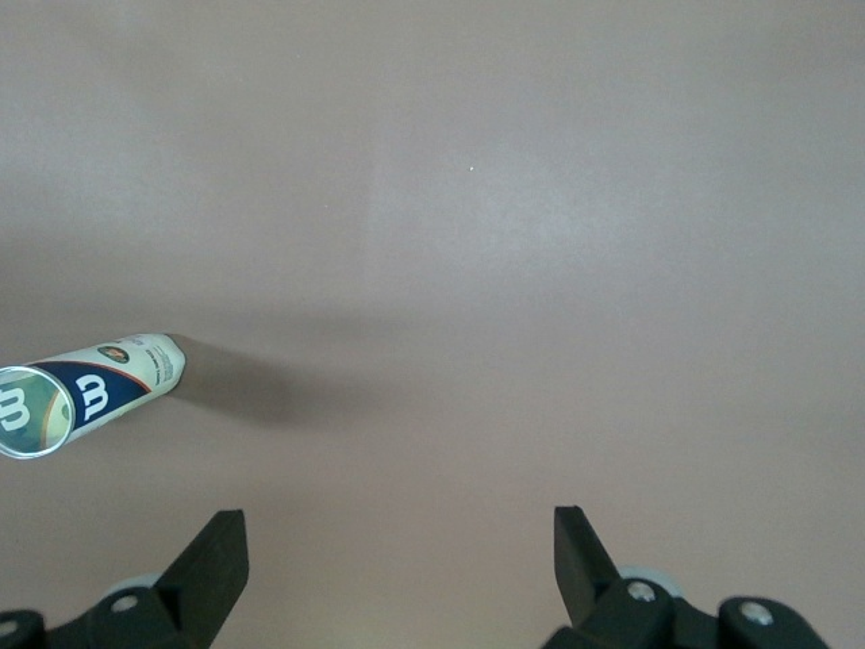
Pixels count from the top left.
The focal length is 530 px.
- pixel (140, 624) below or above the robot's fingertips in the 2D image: below
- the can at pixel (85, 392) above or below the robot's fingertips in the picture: above
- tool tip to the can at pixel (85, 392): 391 mm
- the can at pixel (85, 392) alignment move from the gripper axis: 280 mm left, then 27 mm down
